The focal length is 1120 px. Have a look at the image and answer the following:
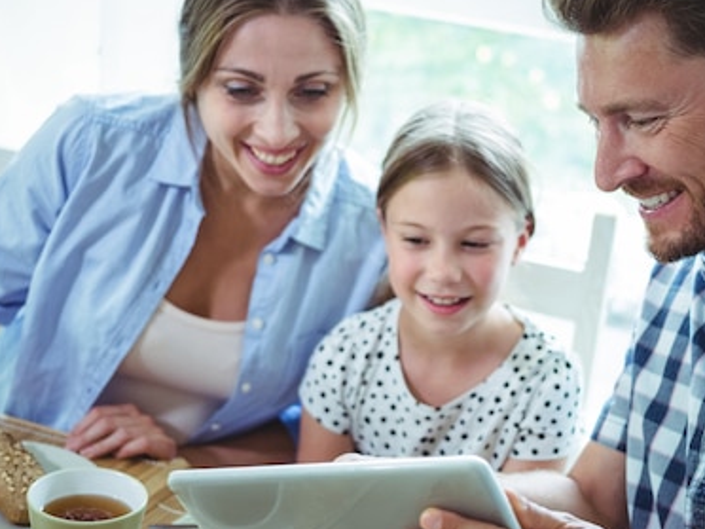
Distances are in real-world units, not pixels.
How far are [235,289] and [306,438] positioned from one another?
28 cm

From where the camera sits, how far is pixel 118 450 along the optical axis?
1.49 metres

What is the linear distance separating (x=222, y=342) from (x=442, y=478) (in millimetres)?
955

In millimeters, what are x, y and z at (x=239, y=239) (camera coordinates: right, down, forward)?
(-187, -41, 1899)

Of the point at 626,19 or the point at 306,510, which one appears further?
the point at 626,19

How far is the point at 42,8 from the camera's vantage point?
2.48 m

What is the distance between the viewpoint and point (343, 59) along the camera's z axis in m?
1.76

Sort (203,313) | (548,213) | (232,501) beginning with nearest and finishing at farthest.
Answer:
(232,501) < (203,313) < (548,213)

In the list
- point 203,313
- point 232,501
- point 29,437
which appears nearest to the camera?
point 232,501

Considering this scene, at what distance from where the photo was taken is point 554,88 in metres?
3.44

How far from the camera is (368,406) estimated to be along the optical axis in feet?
5.70

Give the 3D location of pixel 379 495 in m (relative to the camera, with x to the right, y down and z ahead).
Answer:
(0.02, 0.19, 0.94)

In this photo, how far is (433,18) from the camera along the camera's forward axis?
7.38ft

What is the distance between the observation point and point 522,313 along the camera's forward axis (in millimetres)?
1752

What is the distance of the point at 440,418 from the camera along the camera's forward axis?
1.69 metres

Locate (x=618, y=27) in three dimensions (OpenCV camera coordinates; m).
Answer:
(0.30, -0.26, 1.25)

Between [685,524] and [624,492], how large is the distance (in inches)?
6.1

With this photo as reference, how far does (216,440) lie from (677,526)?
31.9 inches

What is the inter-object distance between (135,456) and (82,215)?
0.51 metres

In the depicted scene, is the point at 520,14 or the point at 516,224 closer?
the point at 516,224

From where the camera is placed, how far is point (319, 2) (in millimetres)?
1710

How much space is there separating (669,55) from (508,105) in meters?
2.51

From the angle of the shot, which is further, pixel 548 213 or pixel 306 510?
pixel 548 213
